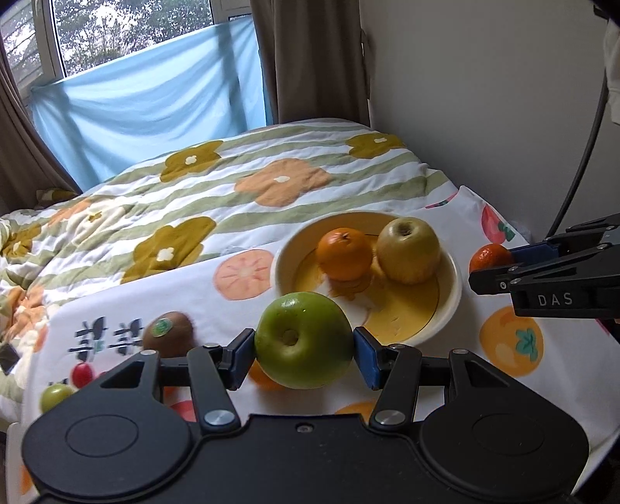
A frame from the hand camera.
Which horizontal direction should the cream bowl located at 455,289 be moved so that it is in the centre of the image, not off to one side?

left

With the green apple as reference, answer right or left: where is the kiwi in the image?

left

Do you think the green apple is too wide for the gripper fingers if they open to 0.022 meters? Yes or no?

yes

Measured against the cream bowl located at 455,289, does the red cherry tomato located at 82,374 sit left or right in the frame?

left

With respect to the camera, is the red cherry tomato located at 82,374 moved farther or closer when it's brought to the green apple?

closer

